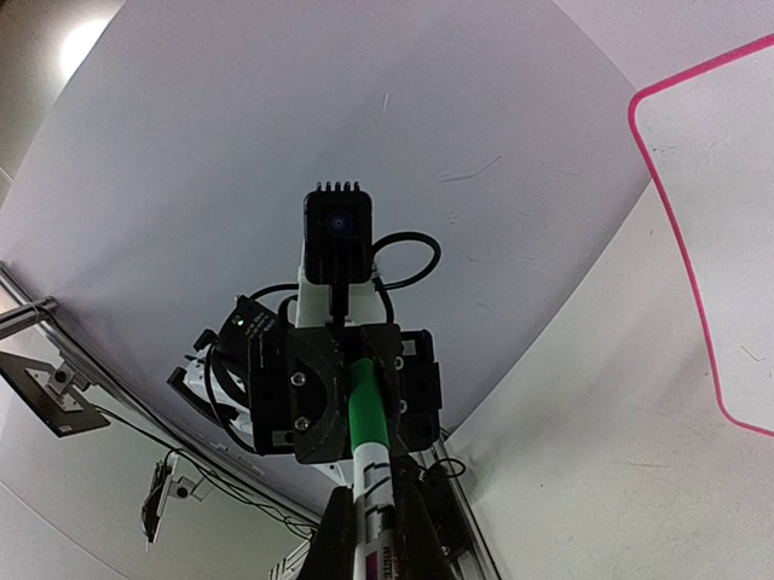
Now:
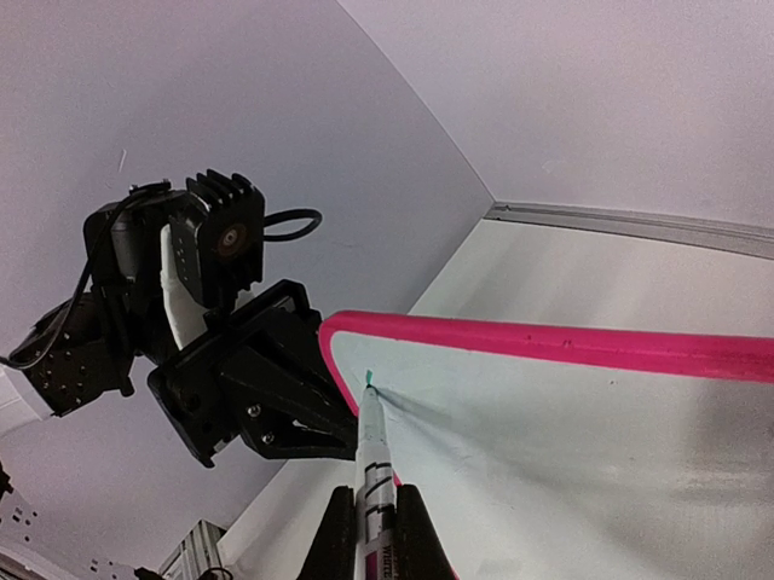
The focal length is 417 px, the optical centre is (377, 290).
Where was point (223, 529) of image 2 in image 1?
[448, 432]
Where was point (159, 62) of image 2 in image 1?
[401, 28]
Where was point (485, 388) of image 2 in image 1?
[714, 90]
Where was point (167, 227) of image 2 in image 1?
moved
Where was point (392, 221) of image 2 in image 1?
[599, 154]
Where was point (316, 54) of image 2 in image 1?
[521, 21]
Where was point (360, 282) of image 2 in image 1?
[578, 203]
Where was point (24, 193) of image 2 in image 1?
[297, 127]
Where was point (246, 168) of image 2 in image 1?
[483, 108]
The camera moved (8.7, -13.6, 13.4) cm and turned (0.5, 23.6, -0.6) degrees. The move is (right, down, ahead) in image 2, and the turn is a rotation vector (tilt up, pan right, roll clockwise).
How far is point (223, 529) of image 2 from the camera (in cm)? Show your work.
Same point in image 1: (448, 432)
Lens distortion: too large to triangulate
Depth by eye ~ 58.8 cm
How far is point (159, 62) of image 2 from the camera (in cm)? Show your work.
Same point in image 1: (401, 28)
Lens distortion: too large to triangulate
Depth by eye ~ 44.2 cm
